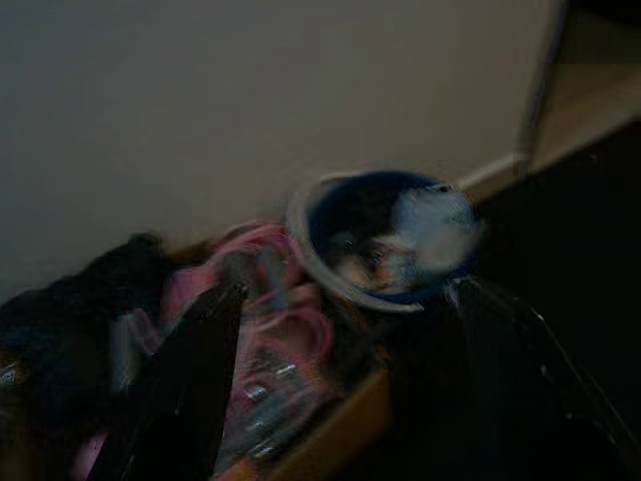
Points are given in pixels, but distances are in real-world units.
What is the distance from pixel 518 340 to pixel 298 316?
0.586 meters

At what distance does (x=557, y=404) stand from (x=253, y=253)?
2.133ft

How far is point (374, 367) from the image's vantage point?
1.975 feet

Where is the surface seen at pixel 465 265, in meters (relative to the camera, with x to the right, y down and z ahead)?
(0.245, 0.045, 0.719)

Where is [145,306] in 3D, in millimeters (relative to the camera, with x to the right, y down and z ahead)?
(-297, 111, 683)

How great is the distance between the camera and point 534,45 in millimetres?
870

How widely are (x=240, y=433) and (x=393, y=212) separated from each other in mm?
482

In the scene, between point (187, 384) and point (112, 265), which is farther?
point (112, 265)

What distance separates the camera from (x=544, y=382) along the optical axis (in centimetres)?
7.1

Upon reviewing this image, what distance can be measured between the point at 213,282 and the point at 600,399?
64.1 centimetres

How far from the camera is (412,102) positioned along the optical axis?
820 millimetres

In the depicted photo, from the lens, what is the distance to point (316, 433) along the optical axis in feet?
1.835

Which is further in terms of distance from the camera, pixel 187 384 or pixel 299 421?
pixel 299 421

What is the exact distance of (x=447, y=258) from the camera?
2.413 feet

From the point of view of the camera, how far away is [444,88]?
835 mm

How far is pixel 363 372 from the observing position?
603 mm

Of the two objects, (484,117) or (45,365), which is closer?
(45,365)

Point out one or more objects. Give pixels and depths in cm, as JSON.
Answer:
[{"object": "blue bin", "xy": [386, 246], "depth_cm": 80.2}]
